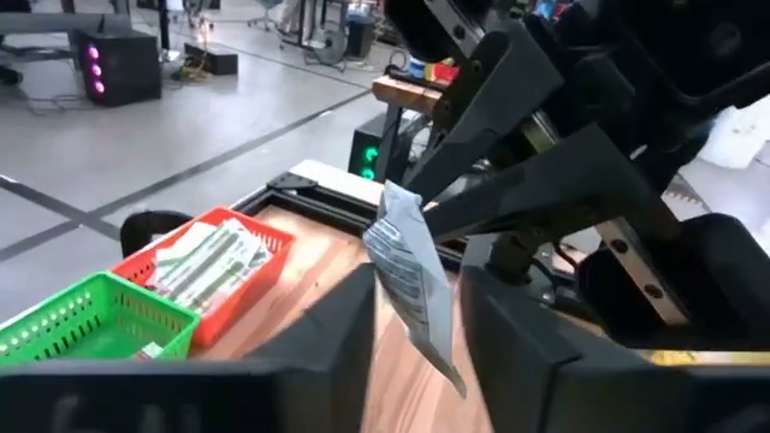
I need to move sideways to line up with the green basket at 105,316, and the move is 26.7 cm to the left.
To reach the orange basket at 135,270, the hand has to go left.
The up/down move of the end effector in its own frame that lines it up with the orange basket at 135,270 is 11.5 cm down.
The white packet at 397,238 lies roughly 1.6 cm from the fingertips.
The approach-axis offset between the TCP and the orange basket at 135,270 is 23.1 cm.
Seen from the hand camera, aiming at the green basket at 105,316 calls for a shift down.
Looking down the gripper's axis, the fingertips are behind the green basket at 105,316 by 20.1 cm.
